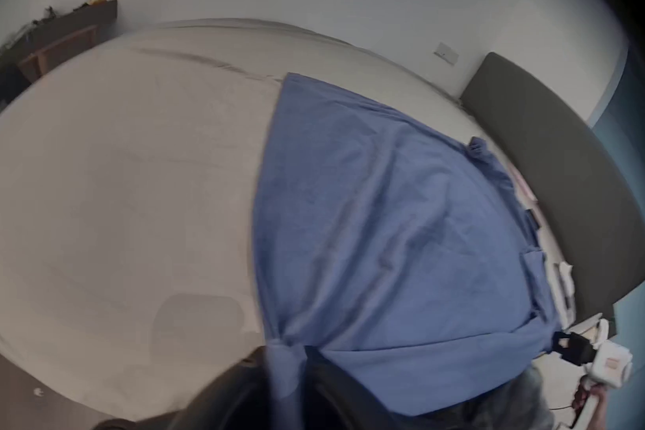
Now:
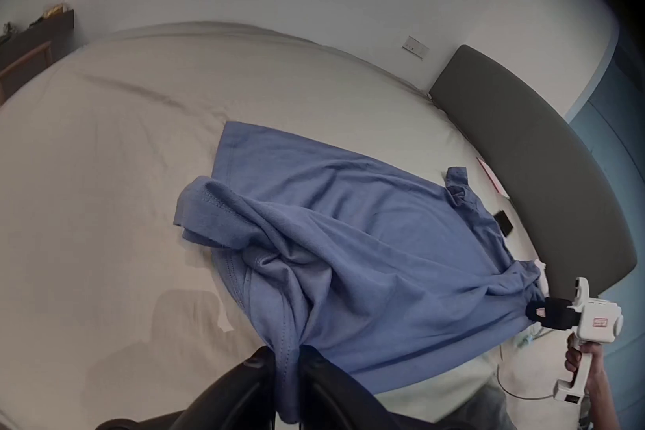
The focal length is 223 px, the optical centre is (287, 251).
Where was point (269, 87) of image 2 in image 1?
[317, 70]
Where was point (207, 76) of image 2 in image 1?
[260, 58]
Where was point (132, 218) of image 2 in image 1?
[200, 137]
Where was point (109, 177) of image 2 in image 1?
[176, 110]
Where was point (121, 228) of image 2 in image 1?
[188, 142]
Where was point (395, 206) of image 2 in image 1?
[439, 169]
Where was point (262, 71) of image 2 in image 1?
[308, 59]
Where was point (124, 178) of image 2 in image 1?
[191, 112]
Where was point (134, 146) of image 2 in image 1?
[200, 94]
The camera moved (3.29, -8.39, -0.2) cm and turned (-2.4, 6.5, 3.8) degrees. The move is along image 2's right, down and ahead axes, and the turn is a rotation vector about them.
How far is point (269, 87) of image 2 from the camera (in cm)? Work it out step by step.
Match in image 1: (317, 70)
Lens distortion: too large to triangulate
Depth by eye ~ 37.8 cm
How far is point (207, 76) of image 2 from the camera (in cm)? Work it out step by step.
Match in image 1: (260, 58)
Lens distortion: too large to triangulate
Depth by eye ~ 35.1 cm
